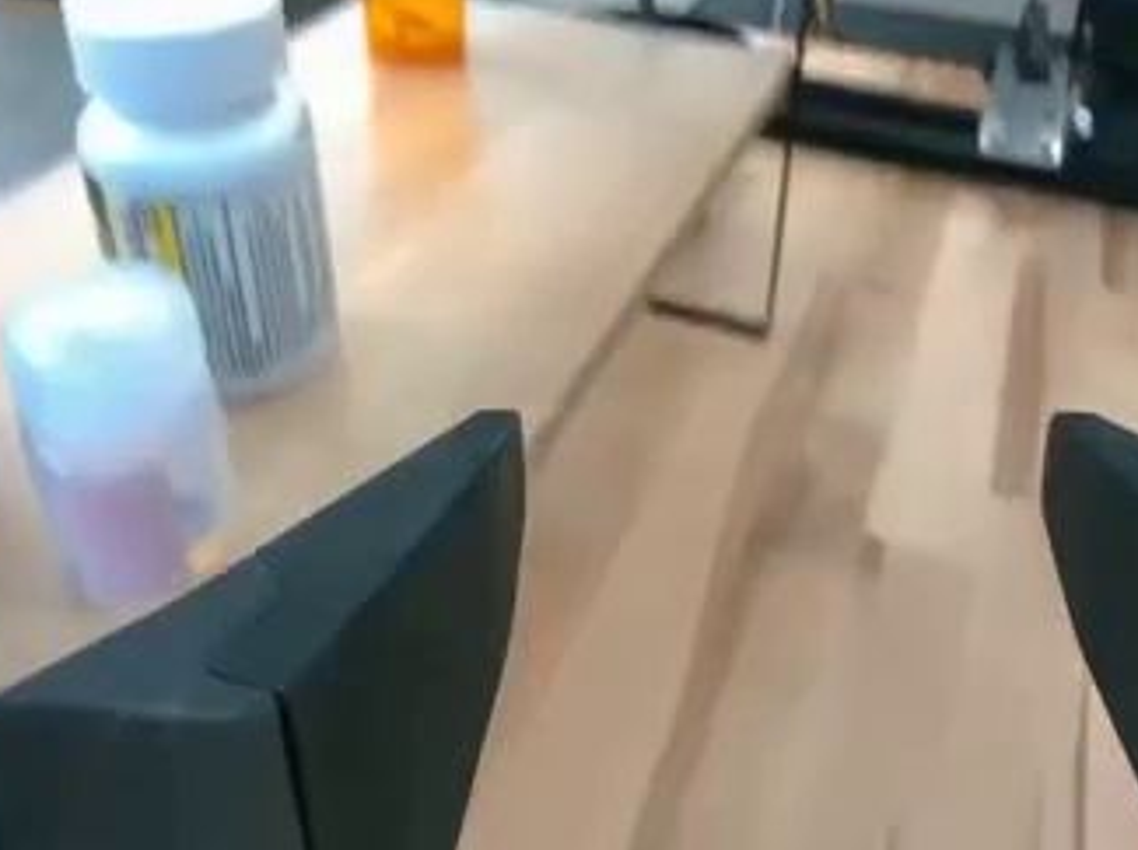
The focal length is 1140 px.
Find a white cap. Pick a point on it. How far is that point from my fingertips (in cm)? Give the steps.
Where the fingertips would meet: at (791, 460), depth ~ 11.0 cm
White cap: at (173, 19), depth ~ 23.2 cm
Forward = object depth - fingertip depth = 23.2 - 11.0 = 12.2 cm
Right of the fingertips ~ -11.6 cm
Down from the fingertips ~ -6.9 cm
Total distance = sqrt(forward**2 + right**2 + down**2) = sqrt(12.2**2 + (-11.6)**2 + (-6.9)**2) = 18.2 cm
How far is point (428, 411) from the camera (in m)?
0.273
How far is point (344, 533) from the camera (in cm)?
7.8
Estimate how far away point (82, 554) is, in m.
0.211
